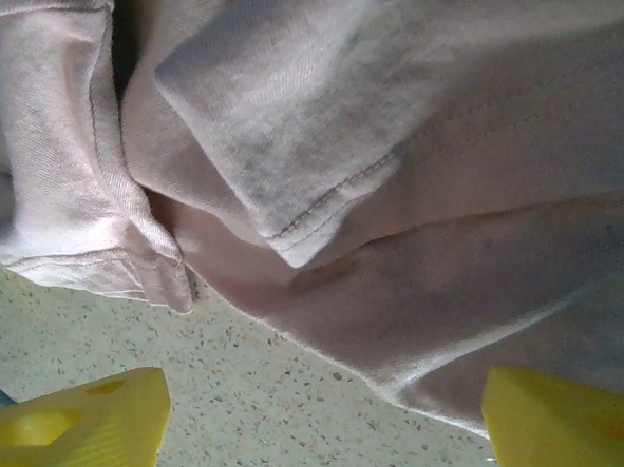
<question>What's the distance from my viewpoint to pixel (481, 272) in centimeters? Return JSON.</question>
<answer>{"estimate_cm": 10.8}</answer>
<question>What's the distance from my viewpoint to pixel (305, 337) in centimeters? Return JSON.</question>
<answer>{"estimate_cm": 12.9}</answer>
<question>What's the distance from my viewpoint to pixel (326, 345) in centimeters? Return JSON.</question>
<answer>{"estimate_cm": 12.6}</answer>
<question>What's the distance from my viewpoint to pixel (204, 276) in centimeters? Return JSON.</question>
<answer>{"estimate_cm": 15.9}</answer>
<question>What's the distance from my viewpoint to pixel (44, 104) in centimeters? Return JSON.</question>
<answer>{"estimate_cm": 11.5}</answer>
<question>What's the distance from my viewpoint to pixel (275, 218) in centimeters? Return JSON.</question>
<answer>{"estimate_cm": 9.5}</answer>
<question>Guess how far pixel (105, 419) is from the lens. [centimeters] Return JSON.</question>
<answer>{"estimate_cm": 6.9}</answer>
